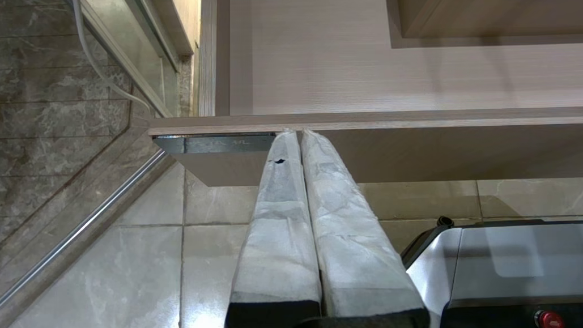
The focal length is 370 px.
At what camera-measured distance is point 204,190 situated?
0.704m

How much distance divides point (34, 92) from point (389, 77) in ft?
2.254

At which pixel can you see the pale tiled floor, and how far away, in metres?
[141,268], 0.660 metres

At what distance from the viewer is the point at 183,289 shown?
0.658m

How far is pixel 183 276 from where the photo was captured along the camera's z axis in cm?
66.3

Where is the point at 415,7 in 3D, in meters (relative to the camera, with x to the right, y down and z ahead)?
(0.158, -0.201, 0.479)

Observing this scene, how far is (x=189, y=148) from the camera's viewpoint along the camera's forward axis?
0.304 meters

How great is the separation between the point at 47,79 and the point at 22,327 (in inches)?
18.73

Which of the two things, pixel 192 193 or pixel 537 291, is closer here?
pixel 537 291

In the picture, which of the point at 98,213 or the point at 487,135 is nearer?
the point at 487,135

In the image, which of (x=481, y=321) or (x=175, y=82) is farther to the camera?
(x=175, y=82)

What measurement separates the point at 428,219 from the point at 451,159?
36.2 centimetres

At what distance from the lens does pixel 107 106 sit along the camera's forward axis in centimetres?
71.1

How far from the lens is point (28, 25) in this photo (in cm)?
74.5

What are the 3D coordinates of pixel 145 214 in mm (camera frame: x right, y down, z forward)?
(-280, 96, 683)

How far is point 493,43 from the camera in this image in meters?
0.530

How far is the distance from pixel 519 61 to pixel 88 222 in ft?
2.423

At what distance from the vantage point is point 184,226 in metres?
0.685
